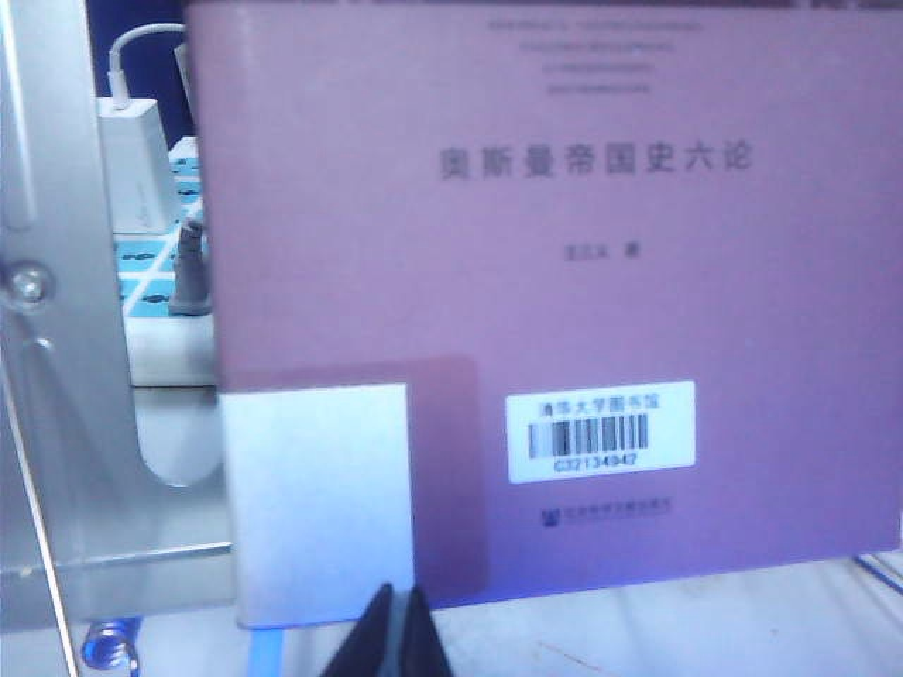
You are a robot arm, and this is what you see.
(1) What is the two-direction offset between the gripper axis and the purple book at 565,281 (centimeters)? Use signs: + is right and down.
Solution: (+2.6, -3.5)
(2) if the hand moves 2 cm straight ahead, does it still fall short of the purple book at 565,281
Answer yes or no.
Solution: Yes
